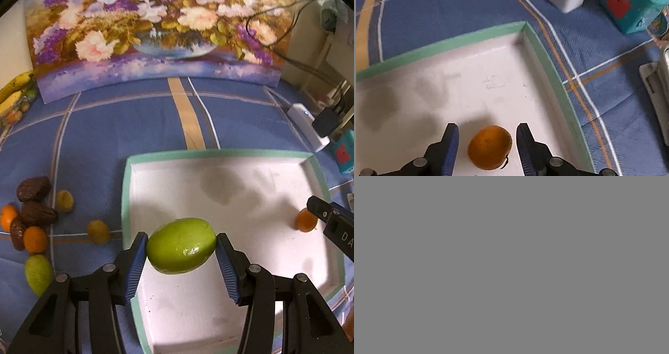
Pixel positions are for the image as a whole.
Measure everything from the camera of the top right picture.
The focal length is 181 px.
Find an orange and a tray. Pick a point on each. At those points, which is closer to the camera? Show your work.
Orange: at (490, 148), depth ≈ 12.0 cm
Tray: at (439, 52), depth ≈ 17.2 cm
Comparison: 12.0 < 17.2
Closer: orange
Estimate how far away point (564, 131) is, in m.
0.14
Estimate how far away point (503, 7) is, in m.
0.22
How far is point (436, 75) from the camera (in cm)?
18.2
